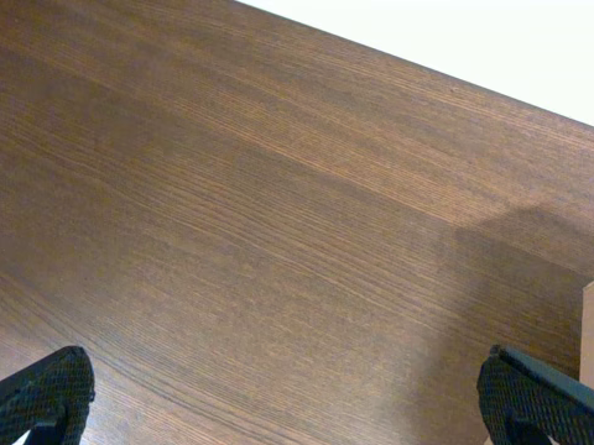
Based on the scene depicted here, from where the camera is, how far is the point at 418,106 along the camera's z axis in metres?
0.426

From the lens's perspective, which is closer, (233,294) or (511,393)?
(511,393)

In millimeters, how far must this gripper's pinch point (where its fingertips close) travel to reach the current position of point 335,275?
309

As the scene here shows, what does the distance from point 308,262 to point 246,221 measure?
0.076 metres

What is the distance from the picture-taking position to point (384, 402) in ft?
1.245

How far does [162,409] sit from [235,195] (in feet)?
0.731

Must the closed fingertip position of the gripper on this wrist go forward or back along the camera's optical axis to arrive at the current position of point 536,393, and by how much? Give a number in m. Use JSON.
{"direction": "back", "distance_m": 0.020}

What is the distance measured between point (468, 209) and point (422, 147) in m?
0.078

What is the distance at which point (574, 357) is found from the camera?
0.378 meters

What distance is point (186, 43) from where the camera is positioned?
451mm

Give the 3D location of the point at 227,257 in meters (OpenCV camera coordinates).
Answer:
(-0.071, 0.036, 0.409)

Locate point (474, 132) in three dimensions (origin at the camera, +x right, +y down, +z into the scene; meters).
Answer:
(0.185, -0.094, 0.419)

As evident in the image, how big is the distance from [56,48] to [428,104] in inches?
16.75

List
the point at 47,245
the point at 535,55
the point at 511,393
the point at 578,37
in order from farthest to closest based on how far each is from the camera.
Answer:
the point at 47,245 > the point at 535,55 > the point at 578,37 > the point at 511,393

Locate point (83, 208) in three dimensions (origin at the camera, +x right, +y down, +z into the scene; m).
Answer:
(-0.227, -0.015, 0.424)

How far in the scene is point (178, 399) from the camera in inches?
15.28

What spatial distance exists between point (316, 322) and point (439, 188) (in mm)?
184

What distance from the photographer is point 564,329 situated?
383 millimetres

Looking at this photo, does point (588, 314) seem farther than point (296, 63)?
No

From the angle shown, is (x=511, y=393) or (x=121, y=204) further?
(x=121, y=204)

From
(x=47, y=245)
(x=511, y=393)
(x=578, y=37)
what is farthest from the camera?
(x=47, y=245)

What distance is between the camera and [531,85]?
40.1 centimetres

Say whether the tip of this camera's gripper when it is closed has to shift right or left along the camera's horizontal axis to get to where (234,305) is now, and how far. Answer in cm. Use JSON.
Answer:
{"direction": "left", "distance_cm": 6.1}

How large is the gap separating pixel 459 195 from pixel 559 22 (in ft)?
0.545

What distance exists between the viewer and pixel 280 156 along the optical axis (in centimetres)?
42.4

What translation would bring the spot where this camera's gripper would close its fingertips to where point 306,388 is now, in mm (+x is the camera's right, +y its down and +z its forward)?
(10, 126, 289)

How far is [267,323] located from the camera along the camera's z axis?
39.6cm
